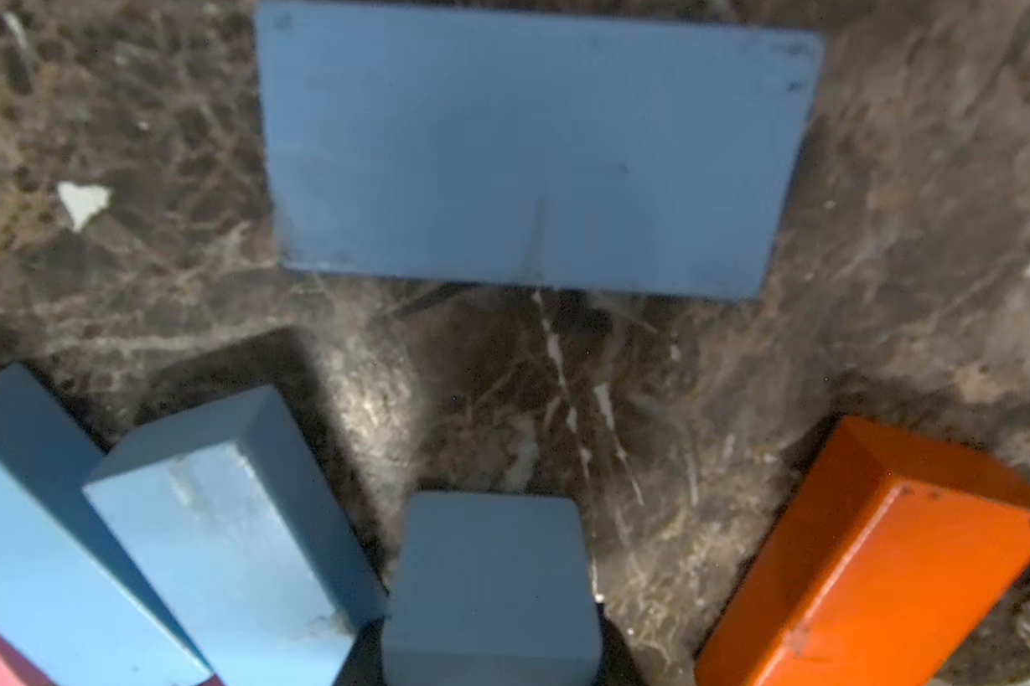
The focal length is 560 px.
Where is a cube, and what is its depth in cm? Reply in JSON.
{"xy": [494, 633], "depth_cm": 8.0}
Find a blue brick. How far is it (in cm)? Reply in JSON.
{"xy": [488, 145], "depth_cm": 6.4}
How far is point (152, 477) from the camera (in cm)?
8.4
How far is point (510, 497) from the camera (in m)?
0.102
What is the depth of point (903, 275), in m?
0.084
